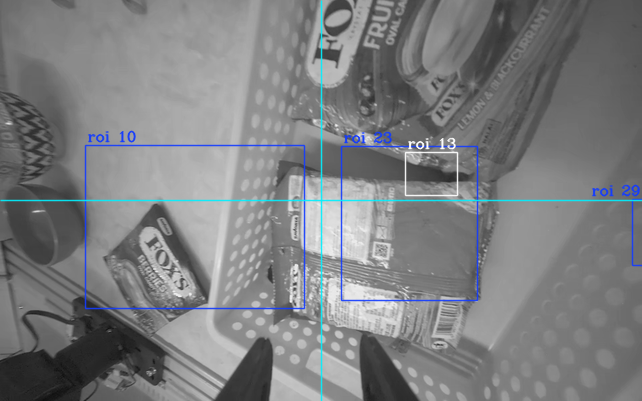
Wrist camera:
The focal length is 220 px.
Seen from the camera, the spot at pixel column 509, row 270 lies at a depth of 18.6 cm.
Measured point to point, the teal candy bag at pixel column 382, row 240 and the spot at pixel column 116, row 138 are 35.9 cm apart.
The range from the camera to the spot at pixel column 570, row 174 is 15.9 cm.
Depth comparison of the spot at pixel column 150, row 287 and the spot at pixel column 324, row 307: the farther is the spot at pixel column 150, row 287.
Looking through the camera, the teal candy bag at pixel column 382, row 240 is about 16.0 cm away.
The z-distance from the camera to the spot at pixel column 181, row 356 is 35.6 cm.
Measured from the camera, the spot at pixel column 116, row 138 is 29.8 cm away.
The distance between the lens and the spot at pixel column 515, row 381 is 17.8 cm.
